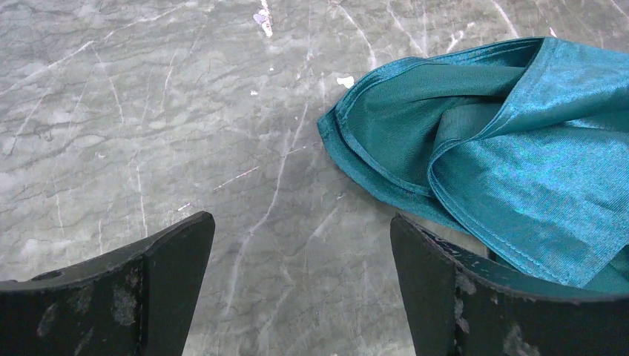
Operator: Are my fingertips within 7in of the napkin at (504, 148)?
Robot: yes
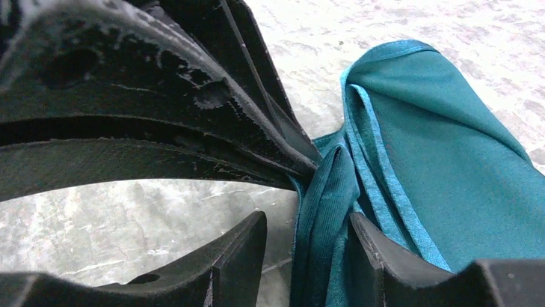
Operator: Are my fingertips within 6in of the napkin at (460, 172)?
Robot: yes
